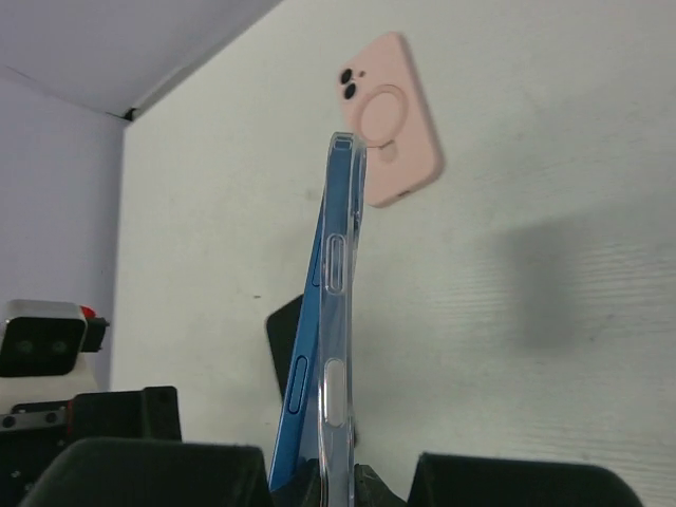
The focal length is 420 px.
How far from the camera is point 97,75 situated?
0.667 meters

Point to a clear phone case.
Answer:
(343, 264)

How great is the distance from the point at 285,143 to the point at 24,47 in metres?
0.518

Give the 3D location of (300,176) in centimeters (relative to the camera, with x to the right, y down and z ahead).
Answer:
(-3.3, -6.9, 38.5)

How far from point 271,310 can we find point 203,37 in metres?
0.322

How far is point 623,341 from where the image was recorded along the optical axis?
0.229 meters

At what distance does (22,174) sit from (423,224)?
667 millimetres

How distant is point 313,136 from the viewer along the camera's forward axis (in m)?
0.372

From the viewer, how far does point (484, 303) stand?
28.0 centimetres

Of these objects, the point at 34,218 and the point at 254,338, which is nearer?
the point at 254,338

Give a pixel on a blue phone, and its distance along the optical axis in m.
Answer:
[303,364], 0.116 m

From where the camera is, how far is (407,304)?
0.319 m

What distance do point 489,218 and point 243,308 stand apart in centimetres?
28.3

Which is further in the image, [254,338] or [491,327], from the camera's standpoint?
[254,338]

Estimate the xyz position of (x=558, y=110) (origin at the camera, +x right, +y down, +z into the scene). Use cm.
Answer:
(13.2, -8.4, 24.4)

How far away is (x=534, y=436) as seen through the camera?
0.263 m

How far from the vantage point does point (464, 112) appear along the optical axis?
28.1 cm

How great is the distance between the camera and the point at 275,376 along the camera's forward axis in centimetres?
42.4

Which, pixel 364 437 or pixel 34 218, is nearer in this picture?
pixel 364 437
